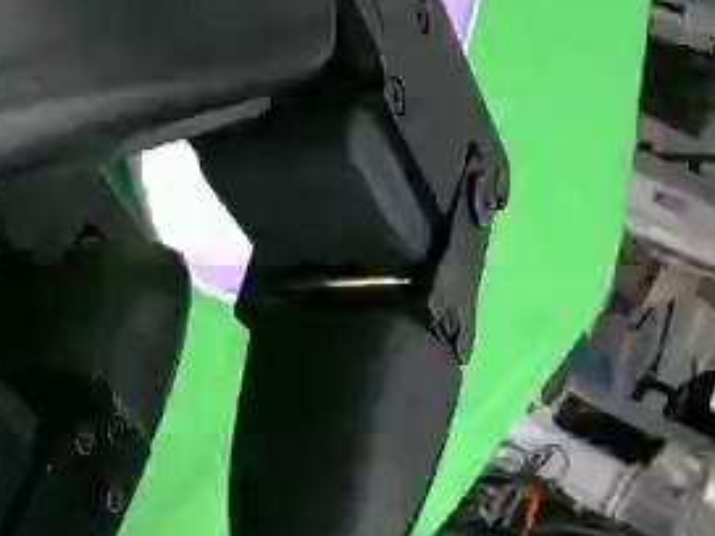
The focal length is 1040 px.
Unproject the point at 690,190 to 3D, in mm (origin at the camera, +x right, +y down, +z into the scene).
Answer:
(781, -180, 2458)

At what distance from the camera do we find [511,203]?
65.3cm

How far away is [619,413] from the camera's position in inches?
117.33

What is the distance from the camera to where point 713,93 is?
297.8 centimetres

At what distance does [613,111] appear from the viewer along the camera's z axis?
74.1 centimetres

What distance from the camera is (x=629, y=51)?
0.716 m

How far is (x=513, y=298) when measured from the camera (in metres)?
0.724

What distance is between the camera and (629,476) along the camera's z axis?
2.842 metres

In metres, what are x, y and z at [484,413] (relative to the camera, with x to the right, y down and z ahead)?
(0.096, 0.111, 0.778)

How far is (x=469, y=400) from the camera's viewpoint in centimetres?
73.9

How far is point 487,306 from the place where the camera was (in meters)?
0.689

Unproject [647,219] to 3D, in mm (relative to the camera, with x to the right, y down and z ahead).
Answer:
(694, -113, 2498)
